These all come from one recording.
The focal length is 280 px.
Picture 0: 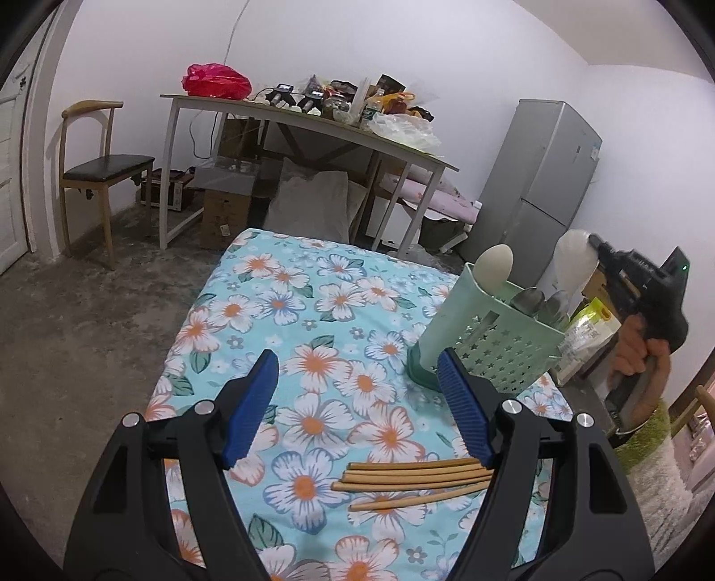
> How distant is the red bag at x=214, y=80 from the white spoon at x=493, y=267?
Around 1108 mm.
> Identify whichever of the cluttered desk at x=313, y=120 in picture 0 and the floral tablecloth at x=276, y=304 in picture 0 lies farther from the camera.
The cluttered desk.
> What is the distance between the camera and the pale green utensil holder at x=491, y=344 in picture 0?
Approximately 267 mm.
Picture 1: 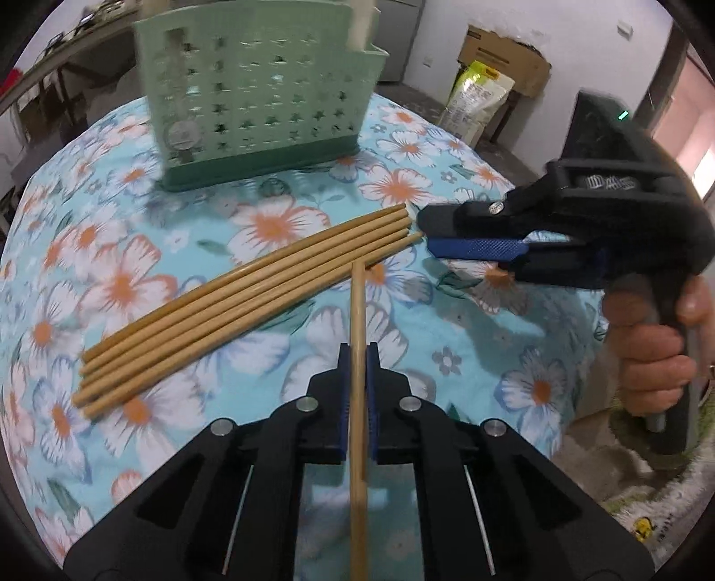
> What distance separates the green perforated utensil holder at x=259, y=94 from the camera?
I'd say 145 mm.
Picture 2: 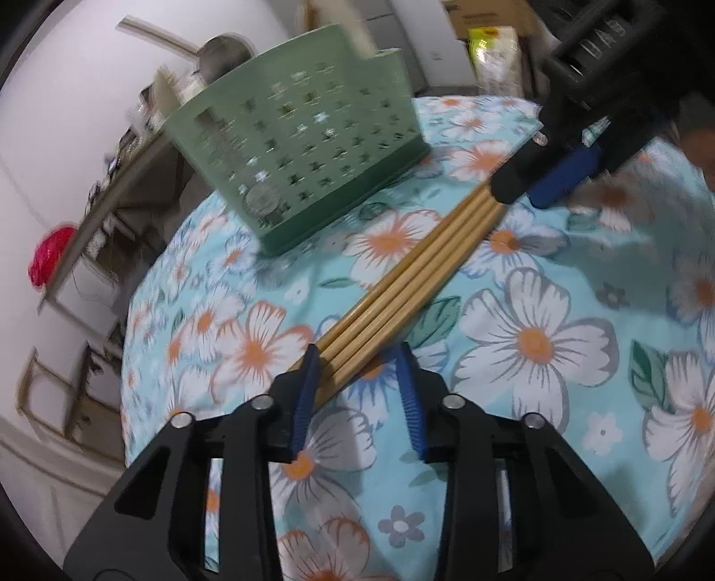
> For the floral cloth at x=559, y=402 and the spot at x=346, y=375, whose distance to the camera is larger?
It's the spot at x=346, y=375.
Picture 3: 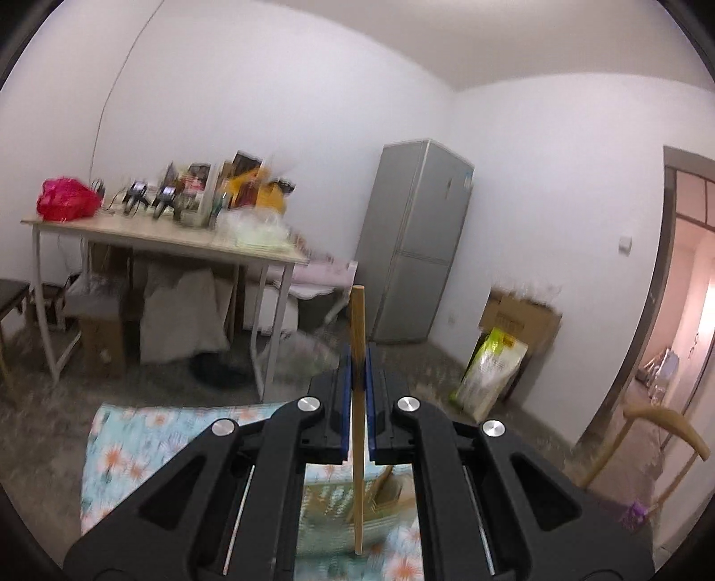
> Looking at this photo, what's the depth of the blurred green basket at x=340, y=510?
Its depth is about 243 mm.
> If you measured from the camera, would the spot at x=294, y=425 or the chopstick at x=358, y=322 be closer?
the spot at x=294, y=425
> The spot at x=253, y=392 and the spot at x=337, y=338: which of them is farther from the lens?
It would be the spot at x=337, y=338.
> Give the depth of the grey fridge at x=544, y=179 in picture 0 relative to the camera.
1608 mm or so.
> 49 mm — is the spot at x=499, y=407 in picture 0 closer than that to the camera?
No.
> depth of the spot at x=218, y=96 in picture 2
125 mm, roughly.
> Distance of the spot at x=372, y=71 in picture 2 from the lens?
Looks like 159 mm.
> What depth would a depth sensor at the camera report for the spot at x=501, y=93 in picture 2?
1028 mm or so.
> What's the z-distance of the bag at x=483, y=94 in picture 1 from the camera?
About 1094 mm from the camera.
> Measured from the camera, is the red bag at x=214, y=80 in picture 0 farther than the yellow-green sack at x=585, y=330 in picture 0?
No.
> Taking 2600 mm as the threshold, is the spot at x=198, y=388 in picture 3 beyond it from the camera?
No.
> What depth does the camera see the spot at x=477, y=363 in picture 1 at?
Around 147 mm.
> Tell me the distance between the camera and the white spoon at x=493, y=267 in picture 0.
Somewhere near 242 mm.
